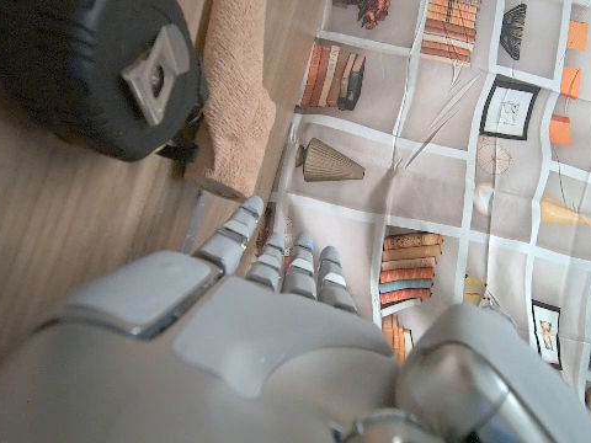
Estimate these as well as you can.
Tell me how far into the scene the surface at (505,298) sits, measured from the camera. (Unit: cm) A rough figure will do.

The estimated depth of the surface at (505,298) from the camera is 45 cm.

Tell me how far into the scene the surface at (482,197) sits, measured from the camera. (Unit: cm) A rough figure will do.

The estimated depth of the surface at (482,197) from the camera is 48 cm.

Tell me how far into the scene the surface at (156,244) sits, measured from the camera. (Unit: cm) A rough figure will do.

The estimated depth of the surface at (156,244) from the camera is 21 cm.

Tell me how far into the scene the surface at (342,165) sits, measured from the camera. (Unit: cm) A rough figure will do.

The estimated depth of the surface at (342,165) from the camera is 52 cm.

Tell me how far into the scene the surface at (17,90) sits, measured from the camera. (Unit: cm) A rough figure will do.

The estimated depth of the surface at (17,90) from the camera is 9 cm.

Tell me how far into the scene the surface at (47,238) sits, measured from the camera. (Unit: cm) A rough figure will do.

The estimated depth of the surface at (47,238) from the camera is 13 cm.

